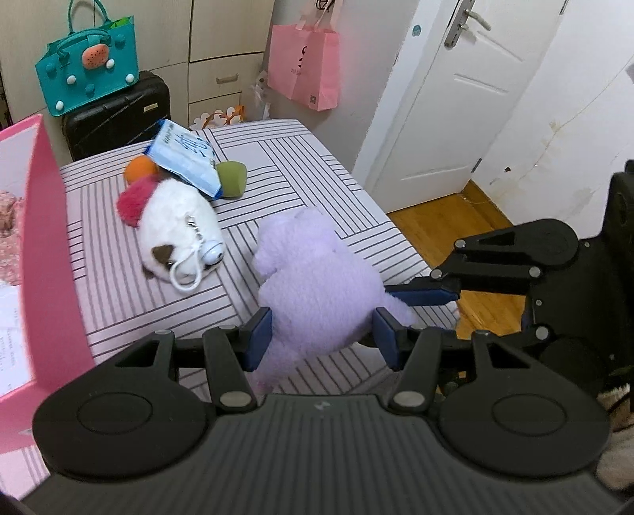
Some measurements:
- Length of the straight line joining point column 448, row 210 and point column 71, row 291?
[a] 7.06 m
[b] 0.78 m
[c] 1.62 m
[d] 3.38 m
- [c]
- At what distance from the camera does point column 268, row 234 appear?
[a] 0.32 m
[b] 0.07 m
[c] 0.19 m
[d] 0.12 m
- [c]
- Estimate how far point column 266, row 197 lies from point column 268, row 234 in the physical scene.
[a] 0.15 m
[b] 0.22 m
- [a]
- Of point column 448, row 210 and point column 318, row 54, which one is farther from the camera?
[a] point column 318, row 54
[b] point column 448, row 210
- [b]
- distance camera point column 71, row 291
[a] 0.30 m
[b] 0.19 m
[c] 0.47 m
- [b]
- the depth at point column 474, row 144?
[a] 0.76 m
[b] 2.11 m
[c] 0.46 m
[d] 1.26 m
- [d]
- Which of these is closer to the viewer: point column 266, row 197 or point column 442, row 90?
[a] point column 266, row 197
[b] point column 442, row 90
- [a]
